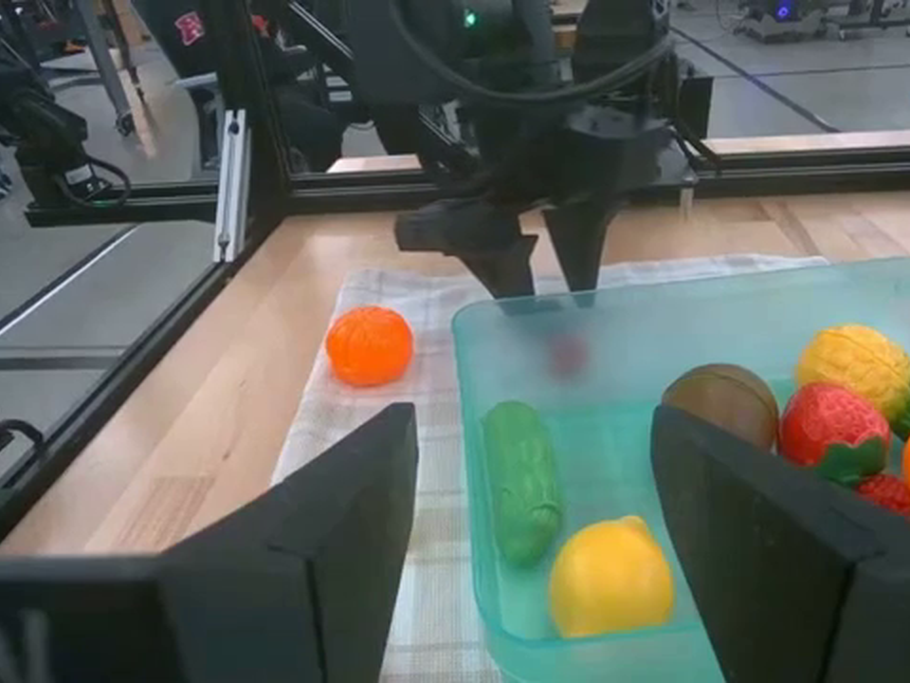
Which is closer to the tips of the gripper's fingers, the orange @ (368,342) or the green vegetable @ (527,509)? Answer: The green vegetable.
For the green vegetable to end up at the yellow bumpy fruit @ (852,359), does it shift right or left? Answer: Right.
Compared with the lemon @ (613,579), is the orange @ (368,342) closer to the camera or farther from it? Answer: Farther.
Would moving the gripper left take it away from the lemon? True or false? Answer: True.
On screen, must the yellow bumpy fruit @ (852,359) move down or up to reach the lemon? Answer: Down.
i'm wondering: would 0.4 m forward take the fingertips past the yellow bumpy fruit @ (852,359)? True or false? Answer: True.
